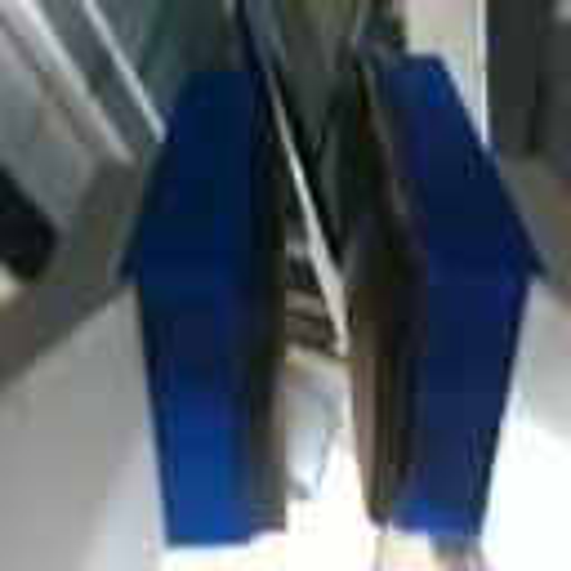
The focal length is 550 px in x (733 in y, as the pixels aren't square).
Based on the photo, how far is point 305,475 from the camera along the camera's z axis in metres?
0.172

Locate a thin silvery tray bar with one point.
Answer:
(310,234)
